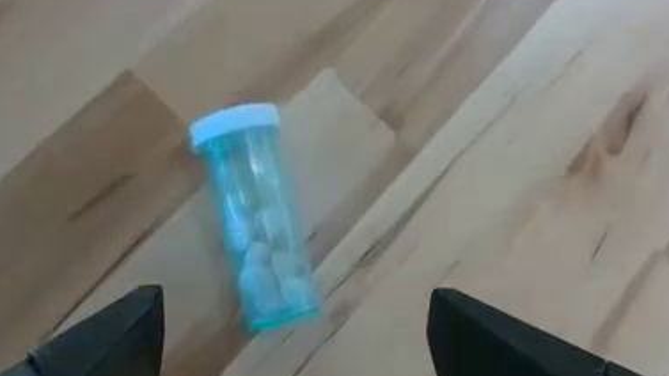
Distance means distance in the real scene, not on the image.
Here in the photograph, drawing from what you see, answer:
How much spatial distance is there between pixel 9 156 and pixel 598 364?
161 millimetres

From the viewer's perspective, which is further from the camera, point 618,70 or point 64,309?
point 618,70

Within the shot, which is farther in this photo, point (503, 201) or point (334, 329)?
point (503, 201)

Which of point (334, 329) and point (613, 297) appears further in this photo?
point (613, 297)

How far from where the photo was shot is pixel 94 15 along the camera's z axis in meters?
0.180

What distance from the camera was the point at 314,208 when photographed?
0.190 m

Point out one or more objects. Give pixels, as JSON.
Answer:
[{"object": "clear teal medicine bottle", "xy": [256, 224]}]

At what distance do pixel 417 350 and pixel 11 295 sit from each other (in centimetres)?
12.8

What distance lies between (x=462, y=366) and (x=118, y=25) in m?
0.150

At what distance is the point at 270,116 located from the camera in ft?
0.548

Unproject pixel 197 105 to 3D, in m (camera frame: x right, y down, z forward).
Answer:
(-0.045, -0.027, 0.185)

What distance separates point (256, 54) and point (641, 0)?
0.162 m

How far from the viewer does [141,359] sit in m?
0.084

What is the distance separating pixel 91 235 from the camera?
0.545 feet

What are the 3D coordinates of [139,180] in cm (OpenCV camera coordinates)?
(-6.1, -0.3, 17.4)

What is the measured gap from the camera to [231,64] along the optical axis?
19.2 cm

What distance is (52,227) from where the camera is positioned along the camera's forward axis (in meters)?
0.163

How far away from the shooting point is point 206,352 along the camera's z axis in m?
0.170
